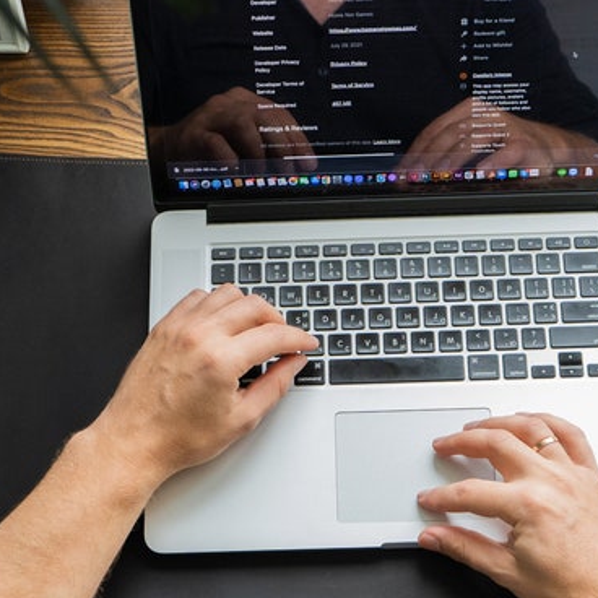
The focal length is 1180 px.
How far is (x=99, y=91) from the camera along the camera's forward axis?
111cm

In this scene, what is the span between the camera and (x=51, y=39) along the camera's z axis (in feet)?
3.68

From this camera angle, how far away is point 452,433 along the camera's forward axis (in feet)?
3.04

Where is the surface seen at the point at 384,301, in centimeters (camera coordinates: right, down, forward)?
(7, 0, 97)

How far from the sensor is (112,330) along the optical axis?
1.01 meters

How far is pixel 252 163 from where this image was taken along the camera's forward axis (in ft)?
3.21

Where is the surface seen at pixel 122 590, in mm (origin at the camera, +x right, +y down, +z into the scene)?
(-134, 222, 917)

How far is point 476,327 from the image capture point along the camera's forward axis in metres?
0.95

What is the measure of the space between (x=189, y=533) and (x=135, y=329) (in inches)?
7.5

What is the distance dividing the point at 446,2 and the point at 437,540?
0.41 metres

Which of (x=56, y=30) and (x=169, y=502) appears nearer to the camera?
(x=169, y=502)

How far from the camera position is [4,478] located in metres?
0.96

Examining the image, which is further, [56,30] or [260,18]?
[56,30]

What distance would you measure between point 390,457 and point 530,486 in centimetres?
12

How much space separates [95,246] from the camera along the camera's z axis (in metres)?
1.05

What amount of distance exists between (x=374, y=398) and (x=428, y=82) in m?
0.26

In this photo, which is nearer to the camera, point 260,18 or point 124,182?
point 260,18

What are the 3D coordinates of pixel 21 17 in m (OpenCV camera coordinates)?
(-0.26, -0.27, 1.11)

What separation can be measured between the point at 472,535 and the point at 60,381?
363 mm

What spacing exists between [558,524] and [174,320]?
33cm

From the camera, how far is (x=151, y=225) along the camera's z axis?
3.40ft
